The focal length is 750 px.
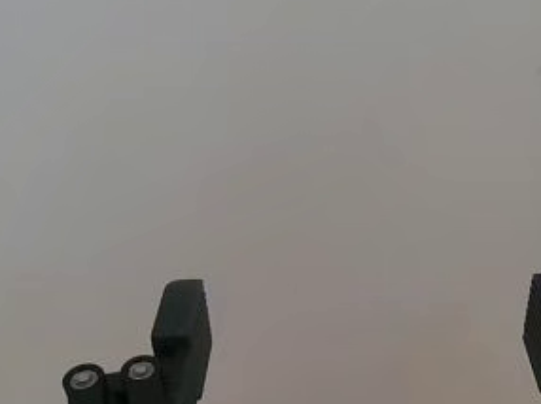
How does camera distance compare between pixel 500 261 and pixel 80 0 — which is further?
pixel 500 261

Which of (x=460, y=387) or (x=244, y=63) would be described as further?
(x=460, y=387)

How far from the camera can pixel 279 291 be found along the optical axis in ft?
1.67

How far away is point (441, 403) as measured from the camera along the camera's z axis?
22.64 inches

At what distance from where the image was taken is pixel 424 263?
1.829 ft

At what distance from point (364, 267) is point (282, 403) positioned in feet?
0.37

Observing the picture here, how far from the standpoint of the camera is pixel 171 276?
0.48 meters

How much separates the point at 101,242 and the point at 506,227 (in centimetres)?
31.7

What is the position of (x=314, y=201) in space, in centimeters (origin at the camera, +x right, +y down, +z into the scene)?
(3.1, 0.0, 51.2)

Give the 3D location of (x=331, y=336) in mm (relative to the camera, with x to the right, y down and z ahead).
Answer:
(45, 97, 530)

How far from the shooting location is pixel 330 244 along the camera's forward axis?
1.714 feet

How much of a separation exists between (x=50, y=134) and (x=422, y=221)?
0.886ft

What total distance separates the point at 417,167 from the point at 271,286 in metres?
0.14

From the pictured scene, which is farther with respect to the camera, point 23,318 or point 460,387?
point 460,387

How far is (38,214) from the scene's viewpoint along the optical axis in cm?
44.2

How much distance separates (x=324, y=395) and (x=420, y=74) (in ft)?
0.79

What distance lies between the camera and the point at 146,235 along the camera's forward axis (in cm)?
46.8

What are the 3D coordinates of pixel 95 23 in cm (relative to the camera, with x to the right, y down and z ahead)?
(-9.7, -10.0, 43.6)

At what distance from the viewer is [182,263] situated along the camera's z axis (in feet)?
1.58

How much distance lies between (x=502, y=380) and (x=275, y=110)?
0.30 metres

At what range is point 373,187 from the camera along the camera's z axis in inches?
20.87
